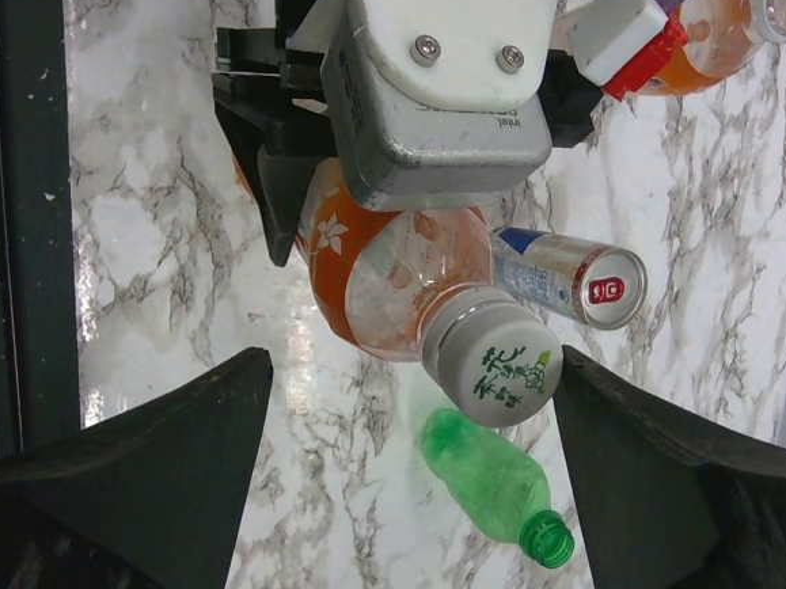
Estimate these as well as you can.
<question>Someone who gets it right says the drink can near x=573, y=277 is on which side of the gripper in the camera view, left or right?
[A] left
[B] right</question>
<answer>B</answer>
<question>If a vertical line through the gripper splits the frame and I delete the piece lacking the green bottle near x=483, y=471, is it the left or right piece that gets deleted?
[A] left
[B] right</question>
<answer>A</answer>
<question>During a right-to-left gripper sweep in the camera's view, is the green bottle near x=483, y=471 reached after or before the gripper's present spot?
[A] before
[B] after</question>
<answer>A</answer>
